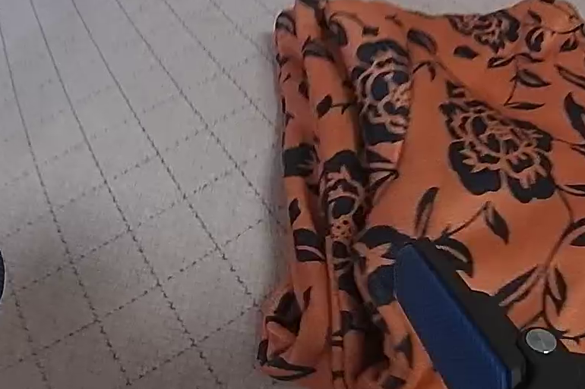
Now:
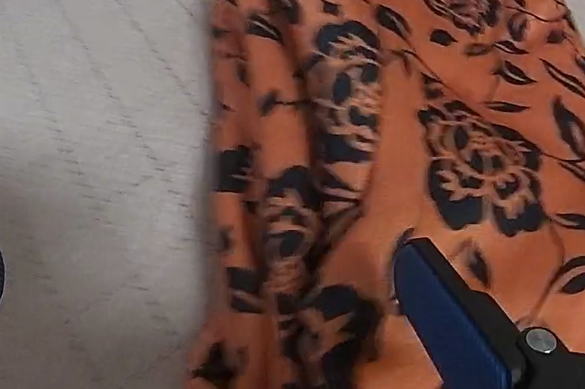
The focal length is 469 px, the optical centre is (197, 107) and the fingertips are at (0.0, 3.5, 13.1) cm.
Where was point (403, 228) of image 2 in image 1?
[430, 188]
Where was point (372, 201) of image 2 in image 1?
[405, 170]
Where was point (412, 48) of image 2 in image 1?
[438, 60]
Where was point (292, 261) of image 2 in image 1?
[344, 219]
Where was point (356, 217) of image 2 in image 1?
[393, 181]
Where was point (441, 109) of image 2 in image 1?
[461, 105]
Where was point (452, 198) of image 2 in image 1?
[472, 170]
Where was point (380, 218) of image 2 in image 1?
[412, 183]
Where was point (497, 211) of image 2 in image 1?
[512, 182]
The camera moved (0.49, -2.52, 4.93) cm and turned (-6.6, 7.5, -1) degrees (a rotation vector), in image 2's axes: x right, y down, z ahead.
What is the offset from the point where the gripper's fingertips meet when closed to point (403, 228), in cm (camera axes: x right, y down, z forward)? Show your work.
Match in image 1: (430, 188)
Lens distortion: significant, but it mostly cancels in the depth
Without the rotation = (430, 188) rotated by (6.6, -7.5, 1) degrees = (354, 134)
Disparity in y = 134 − 228 = -94 px
Pixels from centre = 134 − 107 = 27 px
Depth = (focal length × move down − pixels from centre × move ahead) ÷ disparity = (469 × (-2.52) − 27 × 4.93) ÷ (-94) = (-1181.88 − 133.11) ÷ (-94) = -1314.99 ÷ (-94) = 14.0 cm
Right of the camera ≈ 6.7 cm
Down from the camera ≈ 4.0 cm
Offset = (right, down, depth) − fingertips = (6.7, 4.0, 14.0) − (0.0, 3.5, 13.1) = (6.7, 0.5, 0.9) cm
Would the fingertips close on that exact spot? no
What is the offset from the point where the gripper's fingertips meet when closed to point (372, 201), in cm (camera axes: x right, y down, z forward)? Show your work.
Match in image 1: (405, 170)
Lens distortion: significant, but it mostly cancels in the depth
Without the rotation = (405, 170) rotated by (6.6, -7.5, 1) degrees = (333, 117)
Disparity in y = 117 − 201 = -84 px
Pixels from centre = 117 − 107 = 10 px
Depth = (focal length × move down − pixels from centre × move ahead) ÷ disparity = (469 × (-2.52) − 10 × 4.93) ÷ (-84) = (-1181.88 − 49.3) ÷ (-84) = -1231.18 ÷ (-84) = 14.7 cm
Right of the camera ≈ 5.8 cm
Down from the camera ≈ 3.1 cm
Offset = (right, down, depth) − fingertips = (5.8, 3.1, 14.7) − (0.0, 3.5, 13.1) = (5.8, -0.4, 1.6) cm
Would the fingertips close on that exact spot? no
